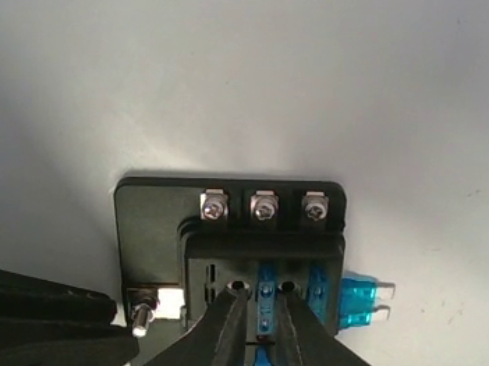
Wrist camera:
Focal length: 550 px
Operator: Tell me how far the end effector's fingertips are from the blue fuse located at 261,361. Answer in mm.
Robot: Around 30 millimetres
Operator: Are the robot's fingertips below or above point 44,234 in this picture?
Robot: Below
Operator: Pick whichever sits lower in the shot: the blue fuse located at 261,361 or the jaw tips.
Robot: The blue fuse located at 261,361
